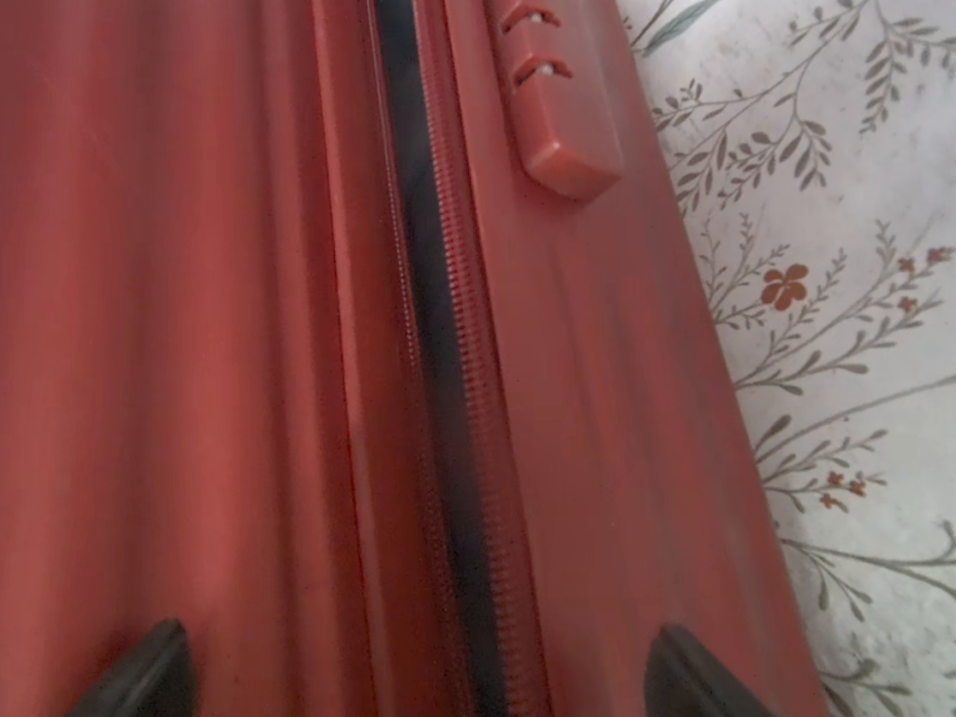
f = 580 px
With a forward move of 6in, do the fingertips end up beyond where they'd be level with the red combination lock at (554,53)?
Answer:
yes
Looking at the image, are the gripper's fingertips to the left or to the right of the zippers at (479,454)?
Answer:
left
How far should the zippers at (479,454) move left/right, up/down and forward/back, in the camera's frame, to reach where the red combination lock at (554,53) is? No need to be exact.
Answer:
right by 1in, up by 3in, forward by 1in
